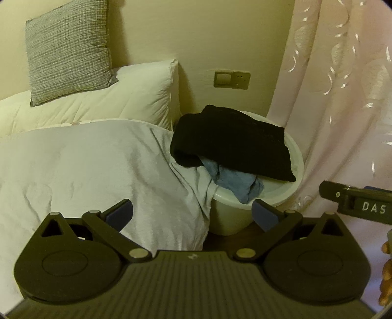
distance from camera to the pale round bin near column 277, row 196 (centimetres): 52.3
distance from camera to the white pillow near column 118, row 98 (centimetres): 56.6
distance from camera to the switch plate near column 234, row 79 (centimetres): 75.7
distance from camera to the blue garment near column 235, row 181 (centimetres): 49.5
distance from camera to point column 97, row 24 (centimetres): 42.0
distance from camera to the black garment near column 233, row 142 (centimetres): 51.6
